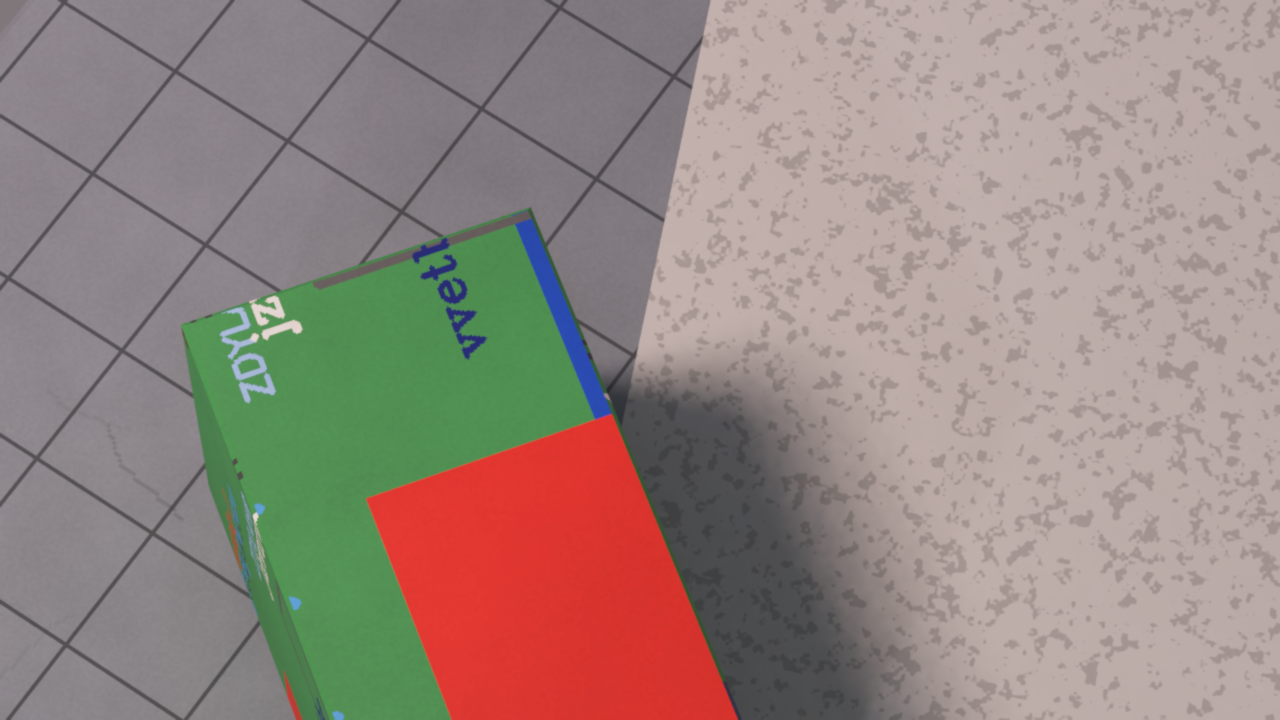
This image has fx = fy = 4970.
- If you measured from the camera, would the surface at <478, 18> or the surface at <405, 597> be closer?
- the surface at <405, 597>
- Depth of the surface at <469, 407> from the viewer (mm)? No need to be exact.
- ~879 mm
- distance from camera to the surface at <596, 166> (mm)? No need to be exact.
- ~985 mm
